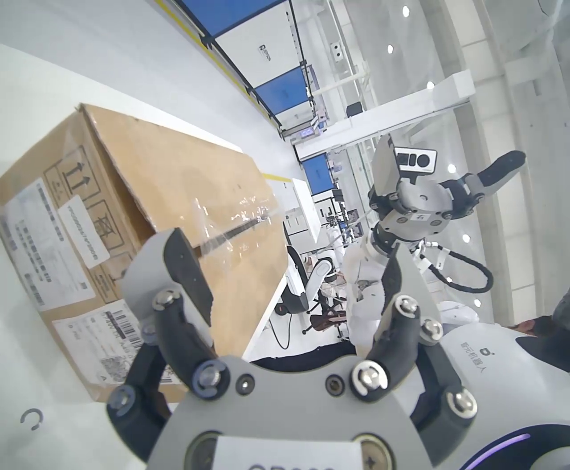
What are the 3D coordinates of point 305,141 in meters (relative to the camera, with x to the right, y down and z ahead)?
(0.399, -2.485, 5.617)

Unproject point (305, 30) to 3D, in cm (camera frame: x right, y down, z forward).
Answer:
(31.3, -444.6, 438.9)

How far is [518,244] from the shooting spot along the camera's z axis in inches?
161.81

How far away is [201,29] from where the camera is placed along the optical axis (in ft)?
7.358

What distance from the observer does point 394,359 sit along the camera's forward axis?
0.213ft

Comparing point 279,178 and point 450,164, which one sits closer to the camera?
point 279,178

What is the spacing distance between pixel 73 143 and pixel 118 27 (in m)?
1.879

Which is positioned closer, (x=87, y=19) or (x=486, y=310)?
(x=87, y=19)

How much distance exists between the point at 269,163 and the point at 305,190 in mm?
1819

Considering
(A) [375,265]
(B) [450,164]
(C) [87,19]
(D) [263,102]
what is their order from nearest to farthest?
1. (A) [375,265]
2. (C) [87,19]
3. (D) [263,102]
4. (B) [450,164]

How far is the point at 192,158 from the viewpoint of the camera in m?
0.224

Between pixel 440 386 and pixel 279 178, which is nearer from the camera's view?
pixel 440 386

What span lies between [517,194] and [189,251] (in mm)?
5995

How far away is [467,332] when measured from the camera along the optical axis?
468 millimetres

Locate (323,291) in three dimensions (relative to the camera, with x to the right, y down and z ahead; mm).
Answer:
(450, 745, 2825)

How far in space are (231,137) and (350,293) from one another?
259.8 cm

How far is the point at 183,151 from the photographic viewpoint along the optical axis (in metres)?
0.214

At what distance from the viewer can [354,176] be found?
654.0 cm

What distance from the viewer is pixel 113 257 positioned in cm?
14.9

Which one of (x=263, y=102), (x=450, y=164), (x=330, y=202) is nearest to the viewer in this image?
(x=330, y=202)

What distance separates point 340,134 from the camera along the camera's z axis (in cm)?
528.2

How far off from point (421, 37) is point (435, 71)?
0.780 meters

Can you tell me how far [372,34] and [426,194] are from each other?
20.512 feet
